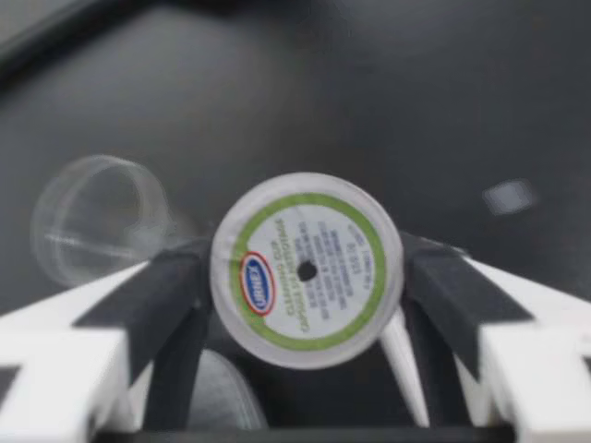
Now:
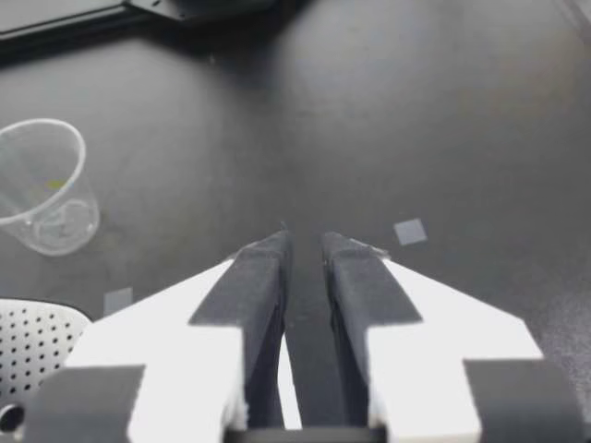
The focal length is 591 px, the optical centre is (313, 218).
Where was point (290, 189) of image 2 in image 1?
[368, 165]
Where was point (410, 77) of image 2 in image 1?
out of view
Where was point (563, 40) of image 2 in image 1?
out of view
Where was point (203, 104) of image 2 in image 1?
[254, 75]
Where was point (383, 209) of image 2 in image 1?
[475, 172]
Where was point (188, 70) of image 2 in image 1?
[228, 34]
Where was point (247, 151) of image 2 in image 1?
[312, 126]
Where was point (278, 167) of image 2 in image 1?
[350, 140]
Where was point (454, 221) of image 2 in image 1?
[560, 176]
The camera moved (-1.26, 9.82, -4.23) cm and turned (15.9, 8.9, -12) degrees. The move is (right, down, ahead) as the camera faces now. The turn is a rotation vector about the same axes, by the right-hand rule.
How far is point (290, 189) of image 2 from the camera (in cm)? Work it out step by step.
Same point in image 1: (368, 165)
Lens distortion: small
Without the rotation = (368, 165) rotated by (-15.9, -8.9, 12) degrees = (269, 333)
Shift in y = 333 - 189 = 144 px
Pixels from centre = 333 - 218 = 115 px
Depth = (focal length · move down - pixels from centre · move ahead) / shift = (591 · 9.82 - 115 · (-4.23)) / 144 = (5803.62 - (-486.45)) / 144 = 6290.07 / 144 = 43.7 cm
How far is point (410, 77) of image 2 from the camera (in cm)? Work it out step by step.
Same point in image 1: out of view, so can't triangulate
Depth by eye ≈ 49.2 cm
